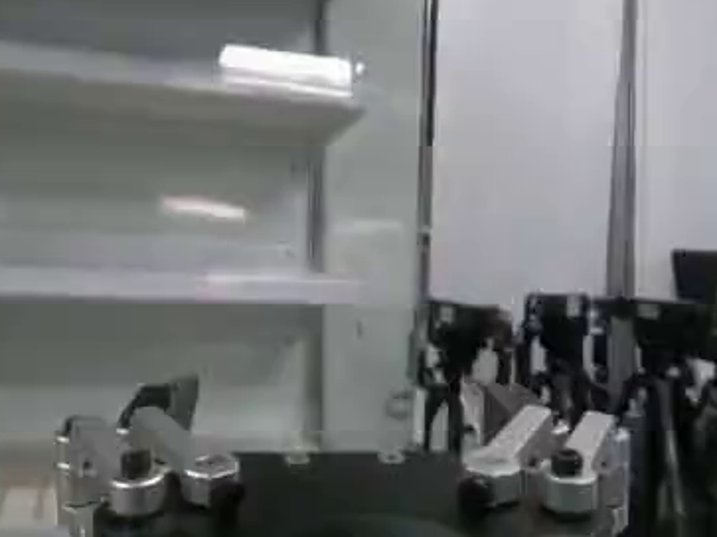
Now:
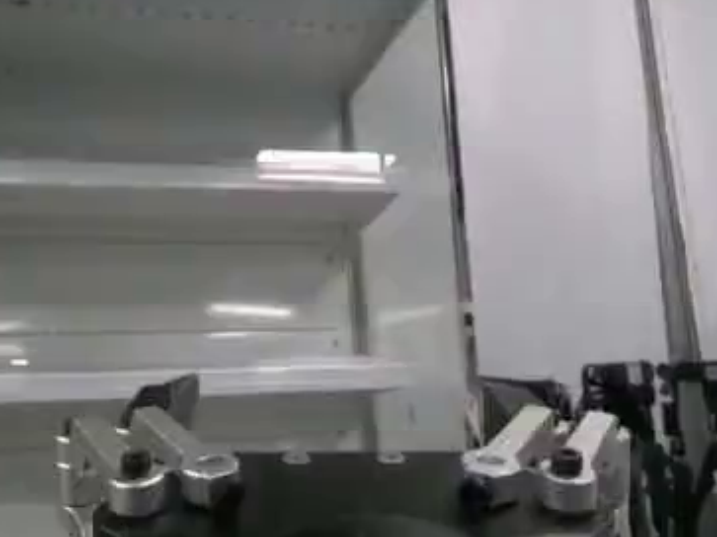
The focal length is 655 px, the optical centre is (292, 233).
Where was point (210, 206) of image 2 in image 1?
[172, 104]
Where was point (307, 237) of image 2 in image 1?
[269, 145]
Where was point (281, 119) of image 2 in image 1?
[252, 17]
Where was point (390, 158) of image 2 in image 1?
[360, 68]
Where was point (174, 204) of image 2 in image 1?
[135, 99]
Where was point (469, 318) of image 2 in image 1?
[426, 239]
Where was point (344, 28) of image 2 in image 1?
out of view
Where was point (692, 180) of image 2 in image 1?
[653, 121]
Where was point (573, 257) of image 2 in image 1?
[530, 187]
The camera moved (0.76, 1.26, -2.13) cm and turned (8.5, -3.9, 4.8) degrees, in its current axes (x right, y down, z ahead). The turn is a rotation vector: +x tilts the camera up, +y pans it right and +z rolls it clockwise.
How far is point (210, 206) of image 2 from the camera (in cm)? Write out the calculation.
Same point in image 1: (172, 104)
Lens distortion: small
With the camera's turn undone = (172, 104) rotated by (-8.5, 3.9, -4.8) degrees = (213, 212)
Disparity in y = 212 − 206 = 6 px, too small to triangulate
Depth ≈ 127.0 cm
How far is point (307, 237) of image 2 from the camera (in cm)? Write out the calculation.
Same point in image 1: (269, 145)
Lens distortion: small
With the camera's turn undone = (269, 145) rotated by (-8.5, 3.9, -4.8) degrees = (310, 243)
Disparity in y = 243 − 237 = 6 px, too small to triangulate
Depth ≈ 149.3 cm
